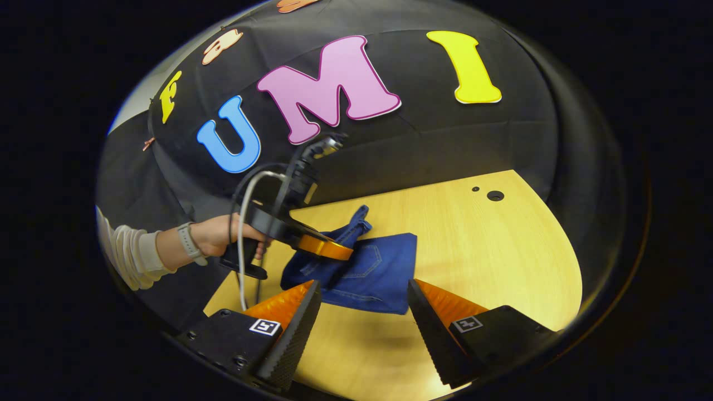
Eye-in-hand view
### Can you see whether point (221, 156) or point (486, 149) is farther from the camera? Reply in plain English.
Point (221, 156), by depth.

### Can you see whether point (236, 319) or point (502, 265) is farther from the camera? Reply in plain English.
Point (502, 265), by depth.

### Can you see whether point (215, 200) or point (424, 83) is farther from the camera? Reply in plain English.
Point (215, 200), by depth.

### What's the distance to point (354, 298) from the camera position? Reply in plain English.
Depth: 0.364m.

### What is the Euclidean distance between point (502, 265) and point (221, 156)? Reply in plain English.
About 1.048m apart.

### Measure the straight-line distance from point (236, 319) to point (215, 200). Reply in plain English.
Approximately 1.006m.

